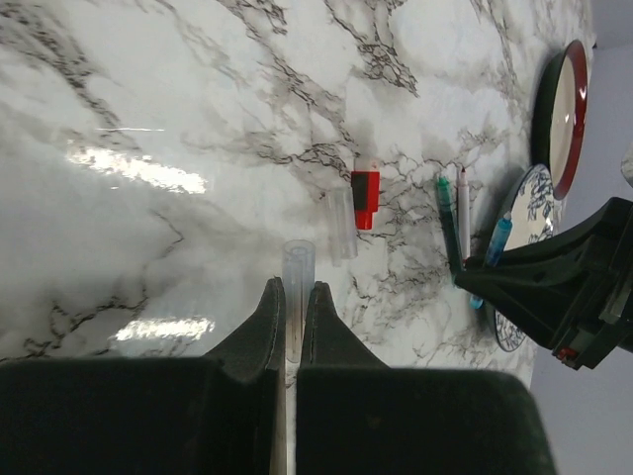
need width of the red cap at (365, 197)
1.4 centimeters

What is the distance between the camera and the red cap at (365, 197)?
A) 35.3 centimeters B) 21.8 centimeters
B) 21.8 centimeters

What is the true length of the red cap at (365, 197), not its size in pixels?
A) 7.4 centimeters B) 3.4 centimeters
B) 3.4 centimeters

